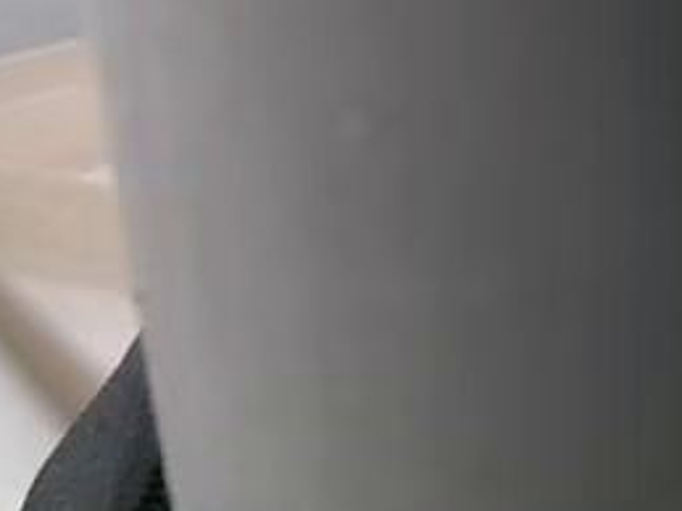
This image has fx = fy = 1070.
[INFO] depth reading for the leg at (628, 96) (metres): 0.04
[INFO] distance from camera to the point at (383, 161) (metres): 0.05
[INFO] lens-to-point at (430, 201) distance (metres): 0.05
[INFO] camera depth of the point at (385, 430) (metres): 0.05
